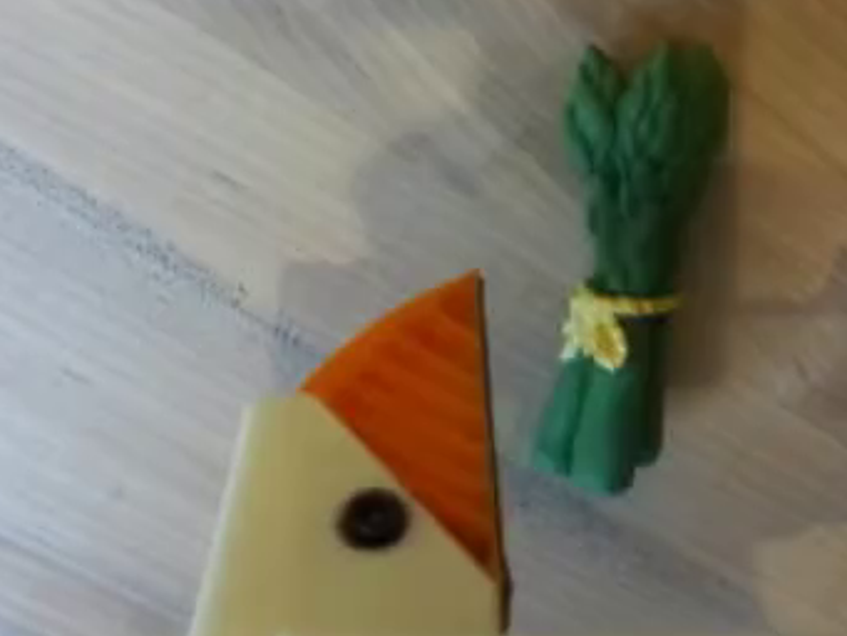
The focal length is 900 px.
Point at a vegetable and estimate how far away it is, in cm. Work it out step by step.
Location: (627, 257)
Edges: (611, 494), (652, 56)
Apparent span = √((652 - 611)² + (494 - 56)²) = 440 px
True span ≈ 9.5 cm
Depth = focal length · true span / apparent span = 900 · 9.5 / 440 = 19.4 cm
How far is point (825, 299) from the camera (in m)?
0.221
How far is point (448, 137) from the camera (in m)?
0.209
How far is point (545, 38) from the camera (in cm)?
20.5
